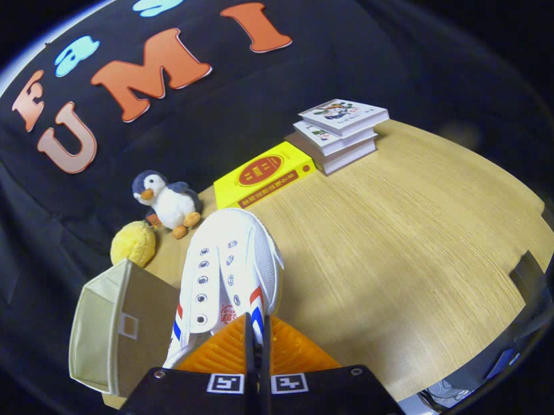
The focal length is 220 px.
what is distance of the surface at x=235, y=93 to the camera
Report lengths in centimeters. Roughly is fine.
64 centimeters
The white shoe at x=227, y=272 — depth in centimeters? Roughly is fine.
16 centimeters
how far is it the desk at x=411, y=245 to the white shoe at x=227, y=272
Report lengths in centimeters. Roughly is fine.
27 centimeters
Depth to the desk at x=411, y=245, please. Report lengths in centimeters. Roughly is fine.
29 centimeters
Estimate how far from the lens the surface at x=292, y=193 is. Report lengths in centimeters. Roughly is fine.
51 centimeters
From where the camera sits, does the surface at x=78, y=230 lie nearer than the surface at x=343, y=234?
no
Could you figure out which of the surface at x=324, y=81 and the surface at x=310, y=149 is farther away?
the surface at x=324, y=81
Estimate the real-world distance between the surface at x=78, y=230 and the surface at x=243, y=127. Report lengths in centimeters. Roughly is fine.
99 centimeters
